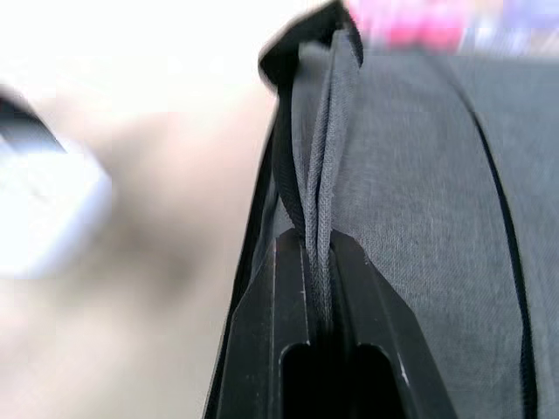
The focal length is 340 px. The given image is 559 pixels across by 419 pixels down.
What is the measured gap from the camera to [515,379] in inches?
3.47

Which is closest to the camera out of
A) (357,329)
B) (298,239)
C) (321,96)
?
(357,329)

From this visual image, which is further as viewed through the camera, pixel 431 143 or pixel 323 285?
pixel 431 143

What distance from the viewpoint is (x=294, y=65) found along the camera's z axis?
137 mm

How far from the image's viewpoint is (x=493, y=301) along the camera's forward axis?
3.77 inches

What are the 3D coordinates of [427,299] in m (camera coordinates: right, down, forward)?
(0.041, 0.026, 0.094)

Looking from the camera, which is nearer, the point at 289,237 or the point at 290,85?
the point at 289,237

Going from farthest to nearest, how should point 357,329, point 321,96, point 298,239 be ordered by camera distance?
point 321,96, point 298,239, point 357,329

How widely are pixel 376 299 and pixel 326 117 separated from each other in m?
0.056

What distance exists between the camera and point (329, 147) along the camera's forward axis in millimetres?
92

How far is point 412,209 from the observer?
11.1 centimetres

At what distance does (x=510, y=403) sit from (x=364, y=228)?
58 millimetres

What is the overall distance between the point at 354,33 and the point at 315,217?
0.090 meters

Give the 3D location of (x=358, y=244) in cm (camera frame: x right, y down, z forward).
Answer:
(1.9, 0.9, 8.0)

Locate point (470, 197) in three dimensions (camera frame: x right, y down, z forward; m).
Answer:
(0.066, -0.003, 0.117)

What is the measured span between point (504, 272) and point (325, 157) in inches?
2.54

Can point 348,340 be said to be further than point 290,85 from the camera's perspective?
No

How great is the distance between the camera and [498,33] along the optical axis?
0.320 m

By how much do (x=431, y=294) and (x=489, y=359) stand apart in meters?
0.021

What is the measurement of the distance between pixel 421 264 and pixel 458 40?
28.3cm

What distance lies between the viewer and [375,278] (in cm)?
7.0

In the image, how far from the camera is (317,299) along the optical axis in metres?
0.070

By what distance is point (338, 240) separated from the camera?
80 mm
